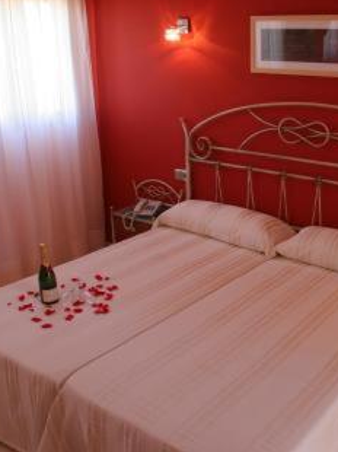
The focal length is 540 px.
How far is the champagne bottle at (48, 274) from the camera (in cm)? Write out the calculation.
Edge pixels: (41, 243), (51, 305)
True size ≈ 31.3 cm
Size in the image = √((51 − 41)² + (305 − 243)²) = 63 px
Depth = focal length × true size / size in the image = 540 × 31.3 / 63 = 268.3 cm
